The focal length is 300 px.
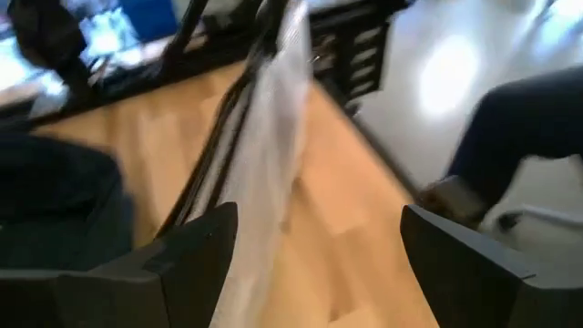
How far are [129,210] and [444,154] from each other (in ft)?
3.87

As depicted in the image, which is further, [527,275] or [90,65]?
[90,65]

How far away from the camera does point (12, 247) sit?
1.141 ft

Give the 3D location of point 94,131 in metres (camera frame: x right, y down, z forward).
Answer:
(-0.327, -0.057, 0.477)

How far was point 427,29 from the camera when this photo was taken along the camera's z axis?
1808 millimetres

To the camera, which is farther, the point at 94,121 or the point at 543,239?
the point at 543,239

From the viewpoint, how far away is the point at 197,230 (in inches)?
3.09

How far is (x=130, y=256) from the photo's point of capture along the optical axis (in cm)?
6.5

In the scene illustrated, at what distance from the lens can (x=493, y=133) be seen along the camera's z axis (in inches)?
24.79

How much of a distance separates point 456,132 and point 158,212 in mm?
1260

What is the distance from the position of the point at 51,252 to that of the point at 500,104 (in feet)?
2.64

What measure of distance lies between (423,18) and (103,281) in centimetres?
227.6

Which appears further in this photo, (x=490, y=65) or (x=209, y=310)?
(x=490, y=65)

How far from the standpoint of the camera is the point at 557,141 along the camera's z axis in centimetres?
54.8

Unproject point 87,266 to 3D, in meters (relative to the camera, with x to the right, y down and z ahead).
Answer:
(-0.194, 0.094, 0.275)

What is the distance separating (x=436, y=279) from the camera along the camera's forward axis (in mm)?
83

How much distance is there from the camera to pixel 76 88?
1.585 feet
